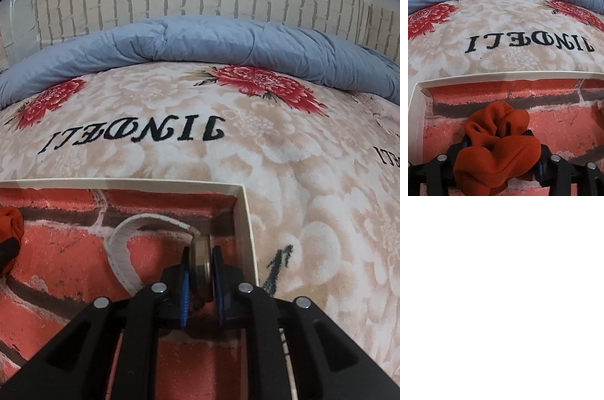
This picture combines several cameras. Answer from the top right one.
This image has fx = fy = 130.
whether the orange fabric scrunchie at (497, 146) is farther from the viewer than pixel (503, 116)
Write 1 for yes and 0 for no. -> 0
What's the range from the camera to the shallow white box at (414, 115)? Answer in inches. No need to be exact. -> approximately 4 inches
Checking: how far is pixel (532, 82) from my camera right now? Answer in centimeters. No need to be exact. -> approximately 15 centimeters
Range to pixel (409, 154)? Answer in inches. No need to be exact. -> approximately 3 inches
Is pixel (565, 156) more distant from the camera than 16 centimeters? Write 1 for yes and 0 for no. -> 0
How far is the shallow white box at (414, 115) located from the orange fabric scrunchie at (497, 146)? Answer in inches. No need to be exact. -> approximately 4 inches
